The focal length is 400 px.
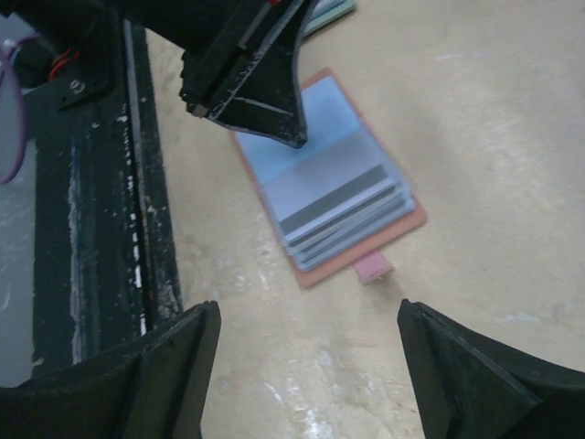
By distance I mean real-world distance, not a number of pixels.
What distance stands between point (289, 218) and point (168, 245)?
11.8 cm

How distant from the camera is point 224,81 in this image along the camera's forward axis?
22.9 cm

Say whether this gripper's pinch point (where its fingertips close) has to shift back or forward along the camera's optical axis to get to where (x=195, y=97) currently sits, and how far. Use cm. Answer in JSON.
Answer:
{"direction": "forward", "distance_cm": 8.1}

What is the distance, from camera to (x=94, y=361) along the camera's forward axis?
90mm

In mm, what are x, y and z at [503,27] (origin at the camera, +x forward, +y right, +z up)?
(301, 165, 150)

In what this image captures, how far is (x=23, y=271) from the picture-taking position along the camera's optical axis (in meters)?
0.384

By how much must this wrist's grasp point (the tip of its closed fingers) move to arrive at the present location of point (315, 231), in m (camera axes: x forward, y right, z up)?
(0.135, 0.010, 0.019)

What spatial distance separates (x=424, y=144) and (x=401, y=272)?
3.86 inches

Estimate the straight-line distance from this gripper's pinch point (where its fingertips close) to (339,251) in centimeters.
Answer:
13.9

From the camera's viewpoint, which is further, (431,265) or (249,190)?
(249,190)

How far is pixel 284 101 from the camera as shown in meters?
0.265

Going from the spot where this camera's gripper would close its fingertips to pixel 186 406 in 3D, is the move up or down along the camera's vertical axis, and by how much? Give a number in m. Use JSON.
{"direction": "down", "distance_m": 0.026}

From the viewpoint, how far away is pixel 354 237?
0.279 m

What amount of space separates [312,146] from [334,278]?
104 mm

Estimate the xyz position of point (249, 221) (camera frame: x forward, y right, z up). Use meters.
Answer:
(0.327, -0.035, -0.002)

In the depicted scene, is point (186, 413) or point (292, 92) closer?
point (186, 413)

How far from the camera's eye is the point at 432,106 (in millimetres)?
301

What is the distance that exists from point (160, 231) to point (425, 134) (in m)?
0.236

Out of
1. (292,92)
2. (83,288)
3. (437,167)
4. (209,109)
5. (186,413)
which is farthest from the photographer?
(83,288)

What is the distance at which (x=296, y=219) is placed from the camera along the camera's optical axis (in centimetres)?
29.3

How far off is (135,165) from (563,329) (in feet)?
1.220

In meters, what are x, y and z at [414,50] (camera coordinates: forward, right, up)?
(0.321, 0.100, 0.139)

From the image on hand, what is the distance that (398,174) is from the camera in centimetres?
27.5

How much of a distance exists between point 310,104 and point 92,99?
0.819ft

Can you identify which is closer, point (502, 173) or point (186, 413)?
point (186, 413)

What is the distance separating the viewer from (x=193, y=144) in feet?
1.218

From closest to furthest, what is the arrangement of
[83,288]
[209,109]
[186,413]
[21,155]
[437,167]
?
1. [186,413]
2. [209,109]
3. [437,167]
4. [83,288]
5. [21,155]
